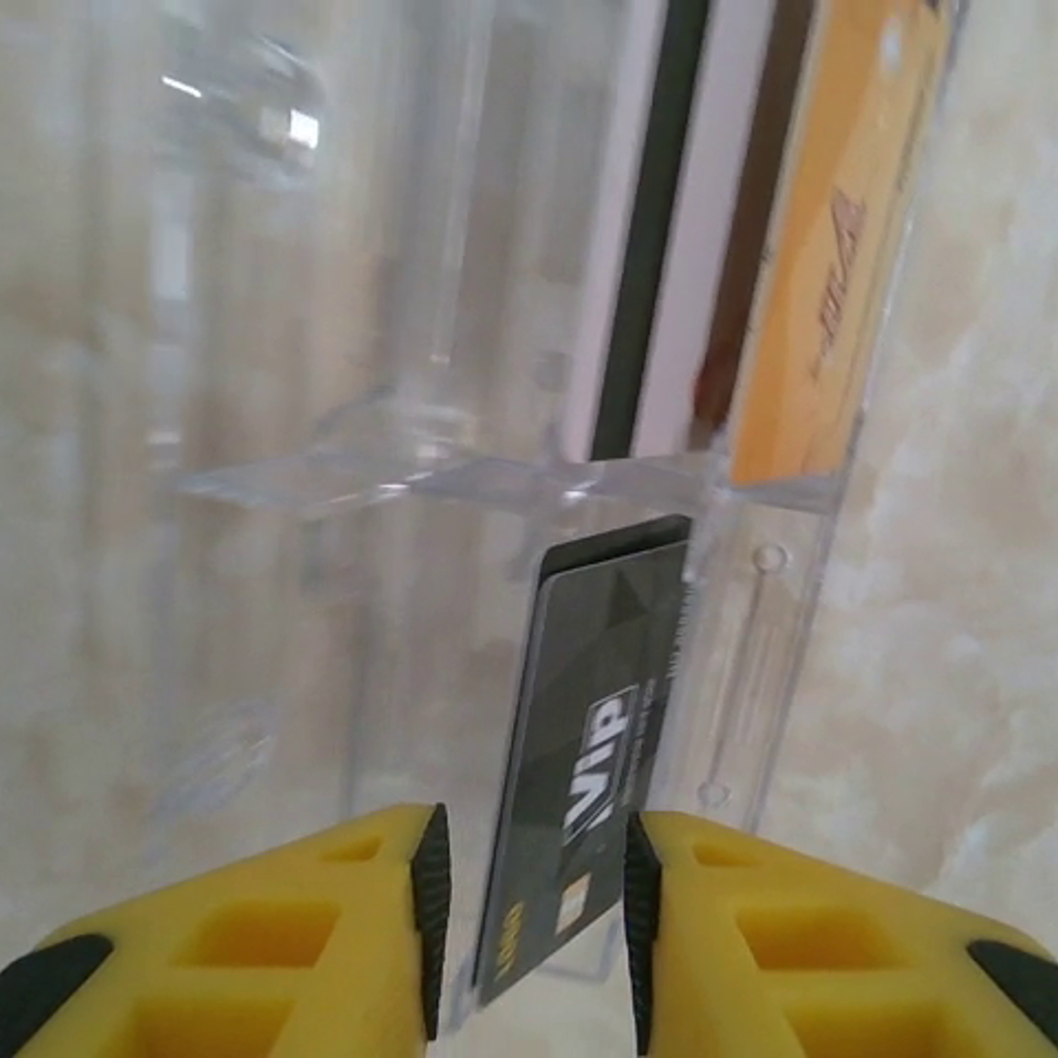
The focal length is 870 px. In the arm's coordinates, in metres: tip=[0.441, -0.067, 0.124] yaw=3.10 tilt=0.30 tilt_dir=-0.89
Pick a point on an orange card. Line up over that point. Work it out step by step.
Orange card: pixel (834, 243)
Spot straight below the gripper: (608, 654)
Gap right in the image ≈ 0.035 m
Gap up in the image ≈ 0.071 m
Image right, in the arm's axes = (cos(yaw), sin(yaw)) = (cos(3.10), sin(3.10)) = (-0.999, 0.042)
Image up, in the arm's axes = (-sin(yaw), cos(yaw)) = (-0.042, -0.999)
Move = gap right × image right + gap up × image up = 0.035 × (-0.999, 0.042) + 0.071 × (-0.042, -0.999) = (-0.038, -0.069) m
Goal = tip + move = (0.441, -0.067) + (-0.038, -0.069) = (0.403, -0.136) m
Length of the move = √((-0.038)² + (-0.069)²) = 0.079 m
Lined up to begin with (within 0.02 m)? 0.079 ≥ 0.02, so no
